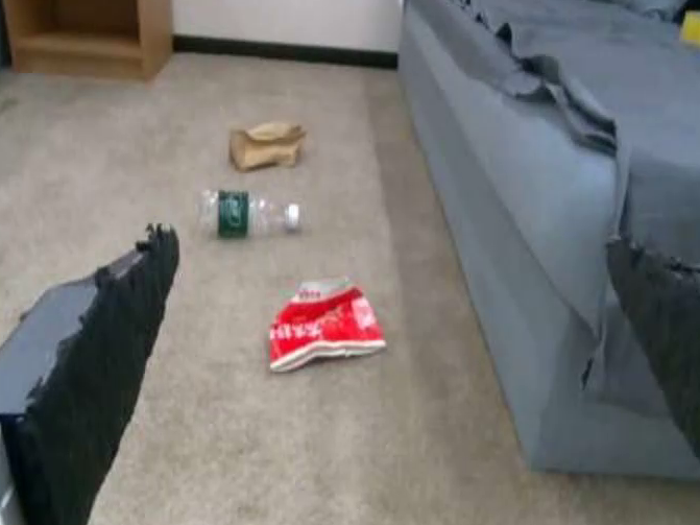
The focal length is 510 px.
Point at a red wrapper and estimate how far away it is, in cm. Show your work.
Location: (324, 326)
Edge pixels: (269, 332), (373, 310)
Size in pixels = sqrt((373 - 269)**2 + (332 - 310)**2) = 106 px
Actual size ~ 15.7 cm
Depth = focal length * actual size / size in pixels = 510 * 15.7 / 106 = 75.5 cm
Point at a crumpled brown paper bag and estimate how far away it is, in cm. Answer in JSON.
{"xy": [265, 146], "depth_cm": 117.0}
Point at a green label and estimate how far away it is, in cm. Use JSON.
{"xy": [233, 215], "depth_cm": 90.5}
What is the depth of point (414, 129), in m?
1.42
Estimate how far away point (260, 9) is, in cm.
180.7
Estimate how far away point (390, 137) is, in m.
1.39
